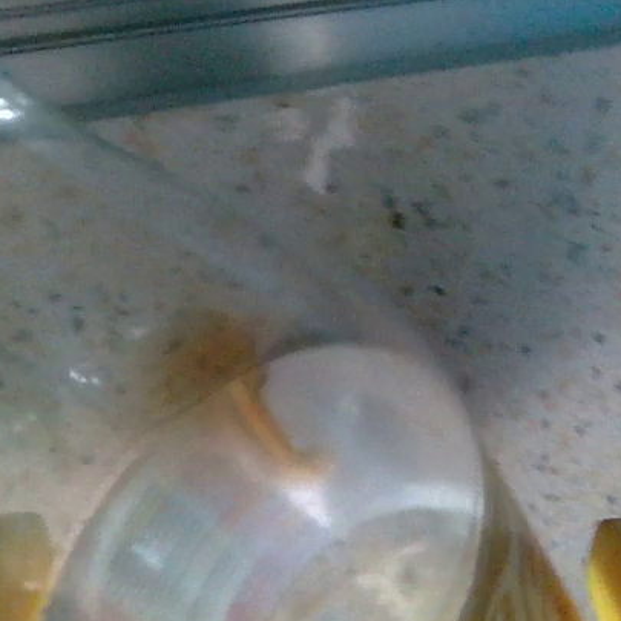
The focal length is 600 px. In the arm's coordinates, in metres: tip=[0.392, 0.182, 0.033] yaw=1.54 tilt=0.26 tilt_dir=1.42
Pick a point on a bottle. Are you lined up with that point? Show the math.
Bottle: at (292, 560)
Spot straight below the gripper: (283, 451)
Offset right in the image: about 0.001 m
Offset up in the image: about -0.028 m
Image right, in the arm's axes = (cos(yaw), sin(yaw)) = (cos(1.54), sin(1.54)) = (0.031, 1.000)
Image up, in the arm's axes = (-sin(yaw), cos(yaw)) = (-1.000, 0.031)
Move = offset right * image right + offset up * image up = 0.001 * (0.031, 1.000) + (-0.028) * (-1.000, 0.031) = (0.028, 0.000) m
Target = tip + move = (0.392, 0.182) + (0.028, 0.000) = (0.420, 0.182) m
Length of the move = sqrt(0.028^2 + 0.000^2) = 0.028 m
Lined up (within 0.02 m)? 0.028 >= 0.02, so no
